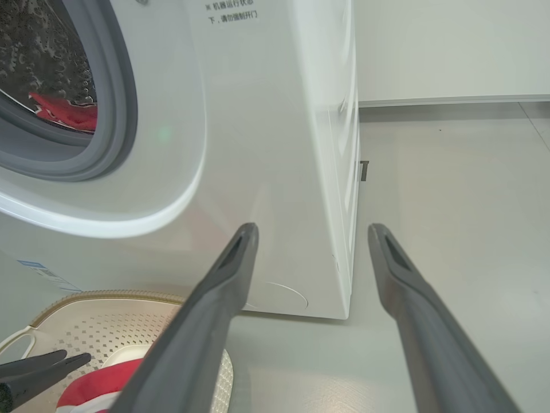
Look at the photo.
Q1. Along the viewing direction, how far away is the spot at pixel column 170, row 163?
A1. 275 mm.

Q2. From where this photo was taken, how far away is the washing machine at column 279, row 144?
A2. 211 mm.

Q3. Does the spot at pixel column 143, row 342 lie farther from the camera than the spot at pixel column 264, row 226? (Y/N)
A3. Y.

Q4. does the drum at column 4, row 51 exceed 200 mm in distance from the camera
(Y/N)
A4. Y.

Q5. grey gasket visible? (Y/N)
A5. Y.

